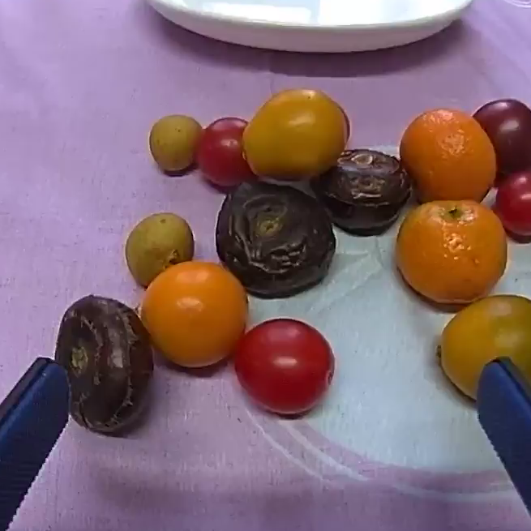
Query: Where along the depth axis is the smooth orange @ (451, 245), counting from the camera?
Result: approx. 16.9 cm
Query: Give me the range from the camera to the red tomato @ (280, 358).
Result: approx. 14.5 cm
Query: is the red tomato @ (280, 358) thinner than 5 cm across
True or false?
Result: true
